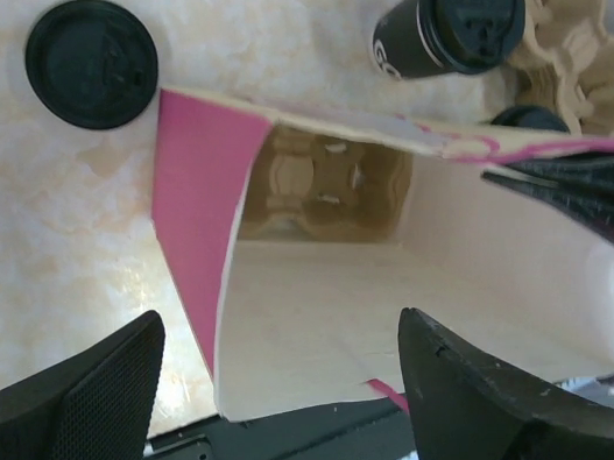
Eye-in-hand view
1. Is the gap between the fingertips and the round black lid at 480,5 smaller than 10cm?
Nope
